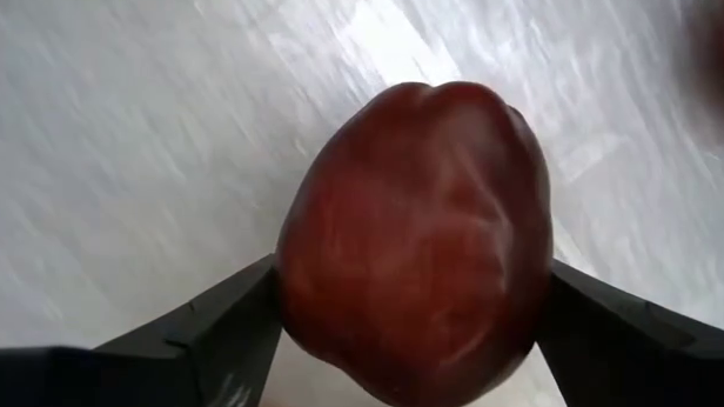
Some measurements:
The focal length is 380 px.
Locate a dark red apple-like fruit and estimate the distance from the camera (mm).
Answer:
column 416, row 238, 77 mm
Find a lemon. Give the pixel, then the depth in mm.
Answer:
There isn't a lemon in this view.
